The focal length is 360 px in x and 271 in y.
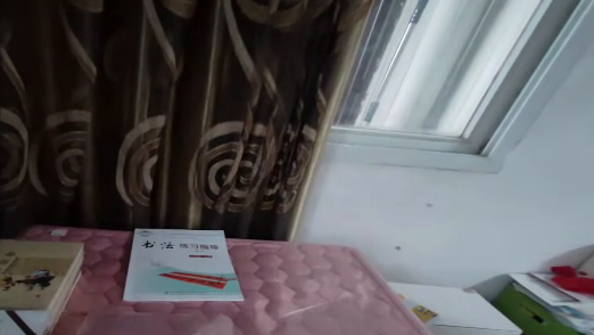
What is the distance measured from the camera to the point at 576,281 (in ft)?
4.435

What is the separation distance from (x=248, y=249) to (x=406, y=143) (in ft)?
1.835

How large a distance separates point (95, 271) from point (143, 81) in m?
0.490

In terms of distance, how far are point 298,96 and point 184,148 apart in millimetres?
266

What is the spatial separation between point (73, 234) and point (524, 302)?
4.945 ft

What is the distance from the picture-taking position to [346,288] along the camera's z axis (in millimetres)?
698

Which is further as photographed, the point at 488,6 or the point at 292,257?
the point at 488,6

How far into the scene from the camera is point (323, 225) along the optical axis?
3.667ft

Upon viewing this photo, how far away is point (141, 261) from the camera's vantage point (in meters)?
0.642

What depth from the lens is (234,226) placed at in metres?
0.840

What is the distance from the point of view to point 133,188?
0.728 meters

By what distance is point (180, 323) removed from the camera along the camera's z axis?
0.488 metres

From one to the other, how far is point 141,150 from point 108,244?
0.904 ft

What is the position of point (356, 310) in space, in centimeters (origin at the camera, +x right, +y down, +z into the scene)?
(11.2, 33.3, 62.5)

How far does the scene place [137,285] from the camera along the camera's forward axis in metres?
0.560

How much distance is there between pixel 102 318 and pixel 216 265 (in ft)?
0.872

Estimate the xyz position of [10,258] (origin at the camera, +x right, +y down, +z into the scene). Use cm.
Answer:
(-44.6, 17.7, 45.7)

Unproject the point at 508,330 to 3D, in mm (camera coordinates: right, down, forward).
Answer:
(558, 575, 1007)

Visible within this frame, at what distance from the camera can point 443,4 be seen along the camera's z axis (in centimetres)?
127.9
